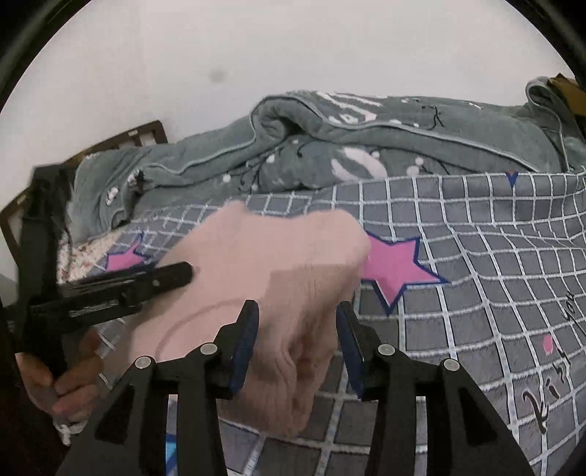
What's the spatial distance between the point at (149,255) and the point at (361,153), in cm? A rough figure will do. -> 41cm
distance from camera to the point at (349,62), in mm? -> 524mm
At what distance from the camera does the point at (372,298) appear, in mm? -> 208mm
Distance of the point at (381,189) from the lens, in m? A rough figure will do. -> 0.32m
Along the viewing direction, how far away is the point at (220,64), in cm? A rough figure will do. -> 65cm
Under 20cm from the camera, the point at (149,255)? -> no
